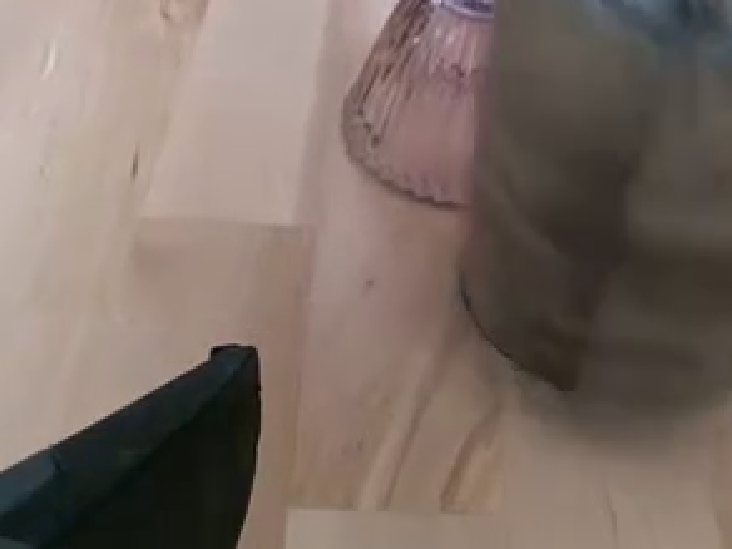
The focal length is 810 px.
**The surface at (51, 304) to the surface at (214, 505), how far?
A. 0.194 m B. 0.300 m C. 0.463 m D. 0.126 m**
D. 0.126 m

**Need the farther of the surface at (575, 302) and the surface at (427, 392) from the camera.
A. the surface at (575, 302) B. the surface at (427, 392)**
B. the surface at (427, 392)

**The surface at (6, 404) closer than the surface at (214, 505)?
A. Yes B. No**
B. No

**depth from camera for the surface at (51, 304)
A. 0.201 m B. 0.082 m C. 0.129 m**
A. 0.201 m

